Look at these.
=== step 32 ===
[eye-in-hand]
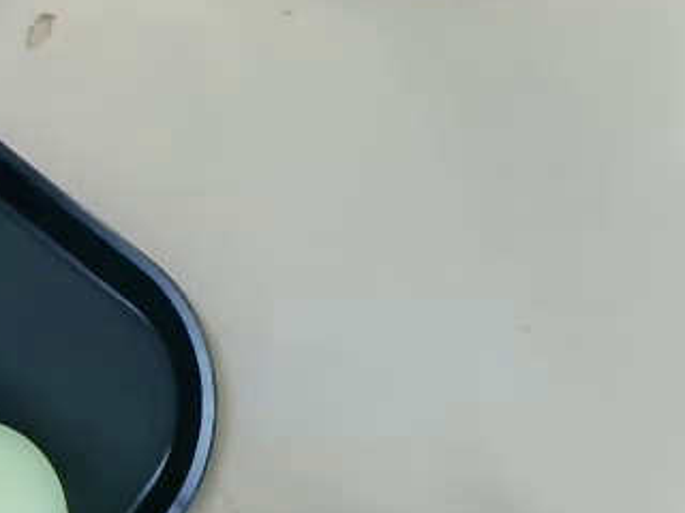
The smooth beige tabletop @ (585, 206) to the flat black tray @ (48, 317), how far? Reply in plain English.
About 7.5 inches.

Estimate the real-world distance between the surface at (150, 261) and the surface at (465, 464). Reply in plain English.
approx 4.8 inches

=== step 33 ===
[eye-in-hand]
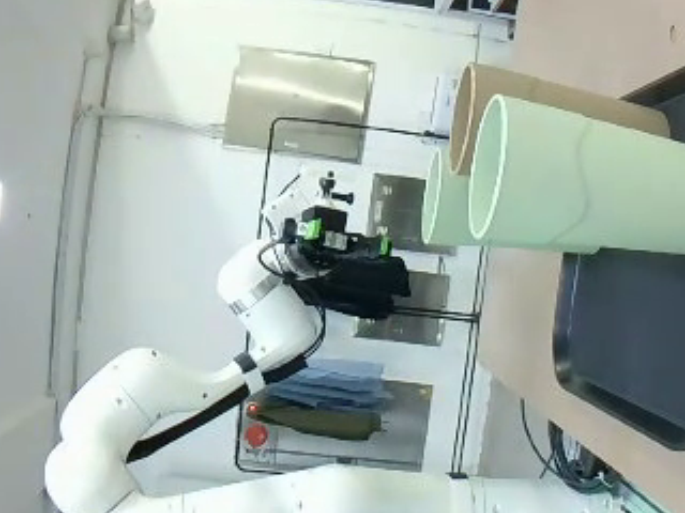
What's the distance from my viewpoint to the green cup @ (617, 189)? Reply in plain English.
The camera is 16.5 inches from the green cup @ (617, 189).

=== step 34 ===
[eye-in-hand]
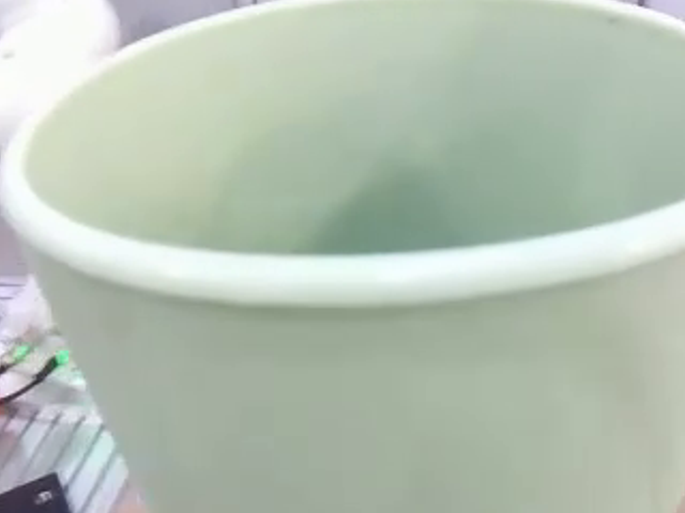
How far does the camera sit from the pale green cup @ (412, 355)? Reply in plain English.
It's about 2.0 inches away.

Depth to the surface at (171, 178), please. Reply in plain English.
4.2 inches, roughly.

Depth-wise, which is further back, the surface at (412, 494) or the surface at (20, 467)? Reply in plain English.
The surface at (20, 467).

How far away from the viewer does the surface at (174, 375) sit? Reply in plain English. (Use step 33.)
That's 42.9 inches.

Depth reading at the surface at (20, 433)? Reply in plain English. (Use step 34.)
30.5 inches or so.

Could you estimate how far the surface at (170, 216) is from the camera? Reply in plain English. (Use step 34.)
4.2 inches from the camera.

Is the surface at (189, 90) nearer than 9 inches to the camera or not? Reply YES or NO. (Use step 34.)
YES.

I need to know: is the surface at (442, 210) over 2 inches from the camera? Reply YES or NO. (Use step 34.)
YES.

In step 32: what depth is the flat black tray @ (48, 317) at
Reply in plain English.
That's 9.8 inches.

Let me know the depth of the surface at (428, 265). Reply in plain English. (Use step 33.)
It's 172.6 inches away.

